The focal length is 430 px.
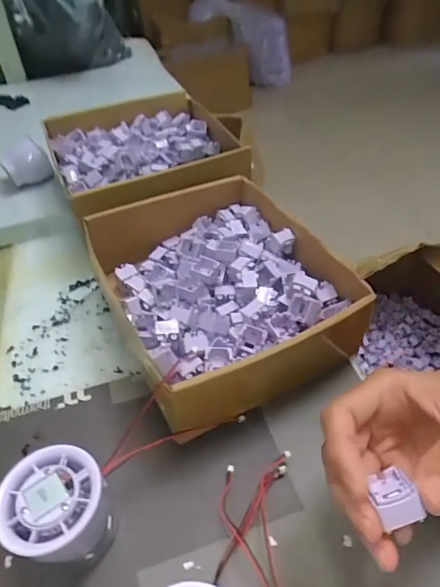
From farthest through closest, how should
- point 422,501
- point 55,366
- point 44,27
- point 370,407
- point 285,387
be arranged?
point 44,27, point 55,366, point 285,387, point 370,407, point 422,501

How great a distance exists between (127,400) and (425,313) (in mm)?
837

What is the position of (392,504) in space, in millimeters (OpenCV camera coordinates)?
(73, 90, 181)

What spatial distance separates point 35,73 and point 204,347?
3.062 feet

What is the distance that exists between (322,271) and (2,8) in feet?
2.832

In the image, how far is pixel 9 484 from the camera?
0.801ft

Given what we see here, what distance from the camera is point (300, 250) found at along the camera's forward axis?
1.282 feet

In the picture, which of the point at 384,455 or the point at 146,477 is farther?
the point at 146,477

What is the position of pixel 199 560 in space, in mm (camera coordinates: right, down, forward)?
(-13, 162, 258)

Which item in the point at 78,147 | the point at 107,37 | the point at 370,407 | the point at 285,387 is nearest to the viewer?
the point at 370,407

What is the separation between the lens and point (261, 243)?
1.305ft

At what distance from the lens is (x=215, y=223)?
1.438 ft

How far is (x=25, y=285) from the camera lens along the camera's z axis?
1.488ft

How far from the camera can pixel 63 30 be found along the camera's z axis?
821 millimetres

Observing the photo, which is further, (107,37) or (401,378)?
(107,37)

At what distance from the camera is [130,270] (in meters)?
0.404

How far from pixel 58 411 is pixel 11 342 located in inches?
3.71

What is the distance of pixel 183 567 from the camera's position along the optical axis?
25.5cm

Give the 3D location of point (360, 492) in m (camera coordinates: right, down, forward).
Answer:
(0.061, 0.086, 0.184)

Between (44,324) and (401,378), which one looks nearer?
(401,378)

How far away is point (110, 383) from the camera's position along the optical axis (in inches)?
13.98

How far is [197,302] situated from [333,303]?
0.117m

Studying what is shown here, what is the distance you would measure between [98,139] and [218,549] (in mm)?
476
